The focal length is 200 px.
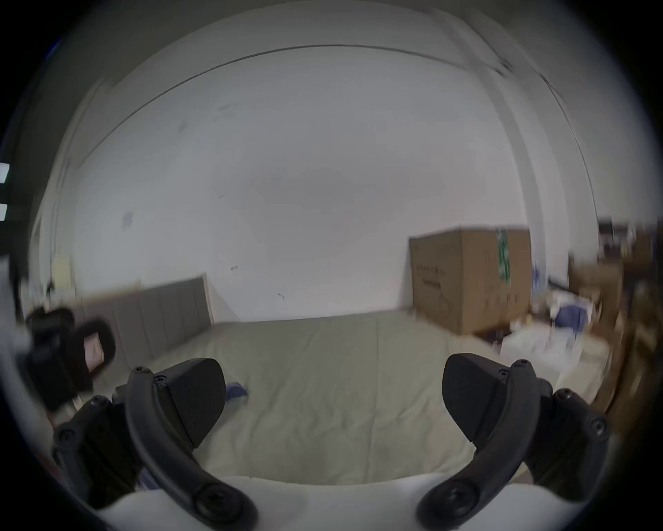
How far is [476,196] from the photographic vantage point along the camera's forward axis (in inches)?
48.33

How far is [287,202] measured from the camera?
126.4 centimetres

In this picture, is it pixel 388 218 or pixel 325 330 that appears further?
pixel 388 218

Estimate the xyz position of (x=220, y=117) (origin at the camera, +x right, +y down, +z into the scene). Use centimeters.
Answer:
(-96.9, -129.7, 121.4)

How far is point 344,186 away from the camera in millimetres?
1257

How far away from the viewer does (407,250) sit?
4.191 ft

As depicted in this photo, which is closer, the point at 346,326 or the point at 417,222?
the point at 346,326

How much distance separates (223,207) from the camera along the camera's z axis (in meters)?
1.260

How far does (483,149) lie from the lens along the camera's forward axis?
46.78 inches

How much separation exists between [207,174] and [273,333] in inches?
51.01

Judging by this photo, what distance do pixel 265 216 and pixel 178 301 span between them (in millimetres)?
799

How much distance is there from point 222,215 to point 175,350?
3.155 ft

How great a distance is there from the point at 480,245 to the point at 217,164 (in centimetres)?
179.2

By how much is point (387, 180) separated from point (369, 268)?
0.618 m

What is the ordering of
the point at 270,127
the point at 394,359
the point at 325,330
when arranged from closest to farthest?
the point at 394,359
the point at 325,330
the point at 270,127

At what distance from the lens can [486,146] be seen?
46.71 inches

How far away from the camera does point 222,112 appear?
1212 mm

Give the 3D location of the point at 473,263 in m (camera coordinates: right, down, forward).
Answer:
(0.615, -0.012, 0.708)

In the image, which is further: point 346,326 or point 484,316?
point 346,326

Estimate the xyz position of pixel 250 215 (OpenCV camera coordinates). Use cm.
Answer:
(-55.9, -35.3, 126.7)

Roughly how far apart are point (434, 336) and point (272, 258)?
106.1cm

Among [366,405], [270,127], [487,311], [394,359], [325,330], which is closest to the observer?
[366,405]

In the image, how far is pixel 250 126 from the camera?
4.012 ft
